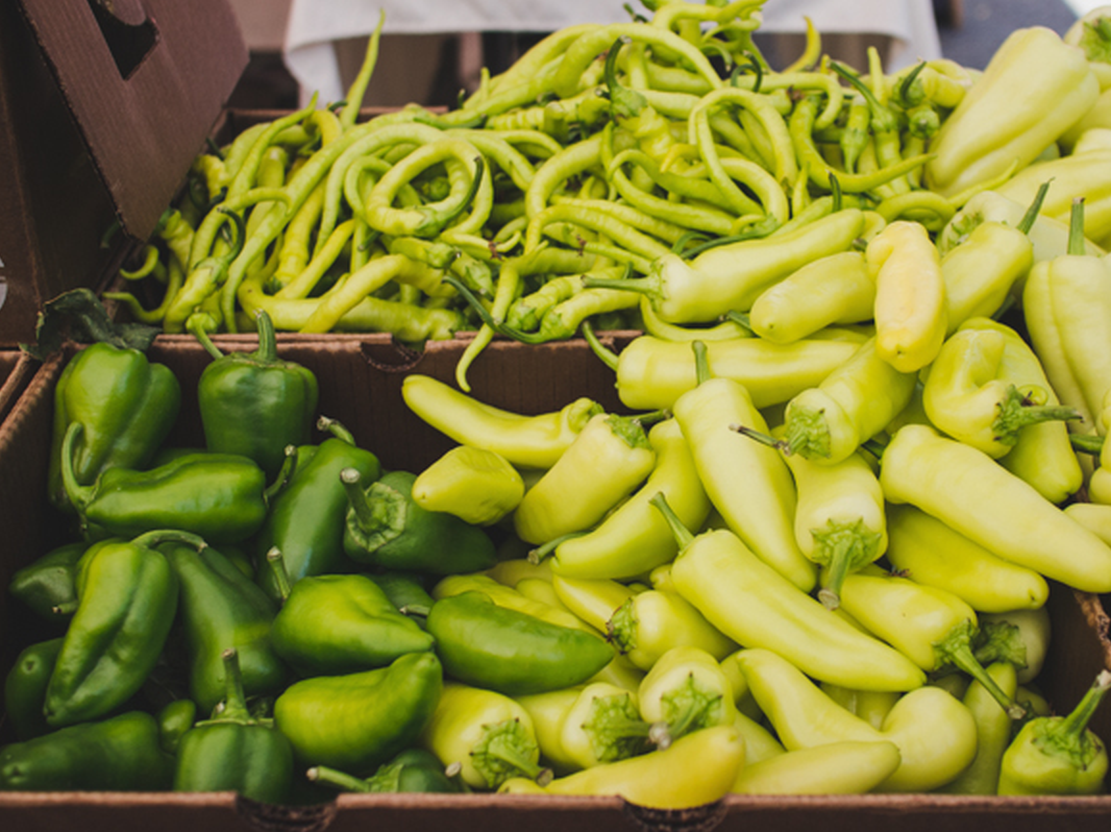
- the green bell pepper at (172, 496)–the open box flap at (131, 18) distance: 32.4 centimetres
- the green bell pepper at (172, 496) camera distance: 74.3 centimetres
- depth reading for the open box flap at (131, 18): 89.1 centimetres
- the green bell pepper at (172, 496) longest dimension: 10.8 centimetres
